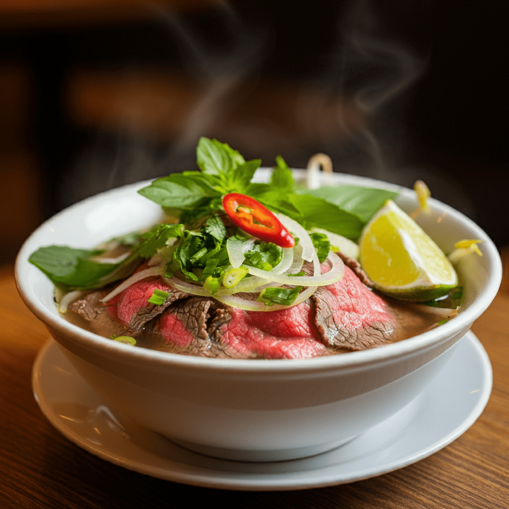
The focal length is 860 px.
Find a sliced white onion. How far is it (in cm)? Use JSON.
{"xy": [276, 306], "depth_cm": 34.4}
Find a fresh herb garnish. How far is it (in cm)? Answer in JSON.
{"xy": [210, 226], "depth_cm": 36.6}
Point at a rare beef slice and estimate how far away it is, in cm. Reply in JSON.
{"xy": [268, 332], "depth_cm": 34.6}
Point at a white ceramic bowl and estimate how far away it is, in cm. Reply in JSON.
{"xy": [254, 386], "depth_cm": 28.9}
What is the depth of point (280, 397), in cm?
29.3
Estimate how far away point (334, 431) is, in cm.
31.5
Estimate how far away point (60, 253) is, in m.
0.409
